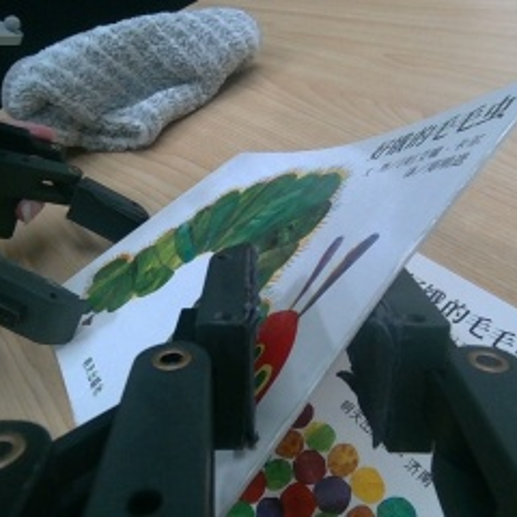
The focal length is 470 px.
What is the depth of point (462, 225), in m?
0.20
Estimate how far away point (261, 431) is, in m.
0.08
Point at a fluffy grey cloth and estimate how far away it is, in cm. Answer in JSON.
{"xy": [115, 80], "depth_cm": 32.0}
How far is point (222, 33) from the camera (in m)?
0.33
